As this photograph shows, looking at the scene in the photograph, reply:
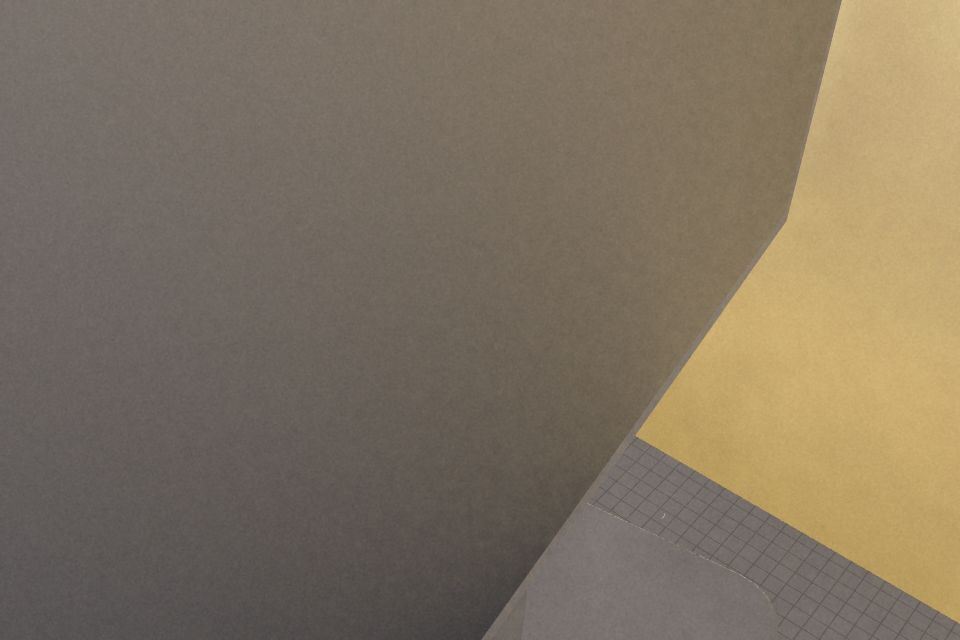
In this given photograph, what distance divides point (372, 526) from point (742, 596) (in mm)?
282

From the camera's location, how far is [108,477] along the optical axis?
20.4 centimetres

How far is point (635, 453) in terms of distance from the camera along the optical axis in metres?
0.619

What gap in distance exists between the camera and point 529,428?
15.42 inches

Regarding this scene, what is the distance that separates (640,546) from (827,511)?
9.11 inches

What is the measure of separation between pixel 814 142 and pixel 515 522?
30.5 cm

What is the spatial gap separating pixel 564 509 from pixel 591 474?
0.074ft

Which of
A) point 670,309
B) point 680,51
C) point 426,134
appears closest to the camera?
point 426,134

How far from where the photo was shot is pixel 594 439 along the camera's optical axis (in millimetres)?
467

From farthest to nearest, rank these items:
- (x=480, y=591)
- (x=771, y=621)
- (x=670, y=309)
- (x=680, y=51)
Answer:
(x=771, y=621) → (x=670, y=309) → (x=480, y=591) → (x=680, y=51)

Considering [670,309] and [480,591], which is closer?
[480,591]

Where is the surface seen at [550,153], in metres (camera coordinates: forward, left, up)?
(0.321, -0.018, 0.043)

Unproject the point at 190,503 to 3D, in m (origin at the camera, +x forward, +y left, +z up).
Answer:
(0.229, 0.053, -0.034)

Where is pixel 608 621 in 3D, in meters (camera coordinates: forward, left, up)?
(0.531, -0.054, -0.128)

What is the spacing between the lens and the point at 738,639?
0.527 m

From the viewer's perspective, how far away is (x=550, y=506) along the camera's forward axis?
447 millimetres

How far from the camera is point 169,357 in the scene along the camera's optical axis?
206 mm

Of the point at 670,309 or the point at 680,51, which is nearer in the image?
the point at 680,51

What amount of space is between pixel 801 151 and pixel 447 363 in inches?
13.94

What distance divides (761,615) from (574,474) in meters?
0.135

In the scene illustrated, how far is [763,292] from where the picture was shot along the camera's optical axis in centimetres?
69.7

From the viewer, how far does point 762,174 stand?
0.551m

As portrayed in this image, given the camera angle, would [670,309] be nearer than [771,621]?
Yes
